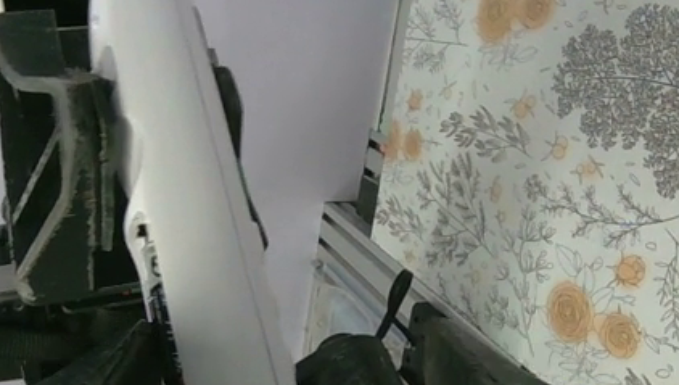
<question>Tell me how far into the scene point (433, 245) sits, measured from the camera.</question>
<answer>Roughly 58.6 cm.</answer>
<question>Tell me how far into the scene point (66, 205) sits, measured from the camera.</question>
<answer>Roughly 15.6 cm.</answer>
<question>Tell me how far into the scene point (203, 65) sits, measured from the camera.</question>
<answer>Roughly 14.0 cm.</answer>
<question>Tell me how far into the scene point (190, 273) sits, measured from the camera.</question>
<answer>Roughly 12.1 cm.</answer>
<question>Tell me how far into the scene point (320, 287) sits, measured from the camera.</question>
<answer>Roughly 78.5 cm.</answer>
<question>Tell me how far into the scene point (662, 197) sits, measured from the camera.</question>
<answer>Roughly 39.1 cm.</answer>
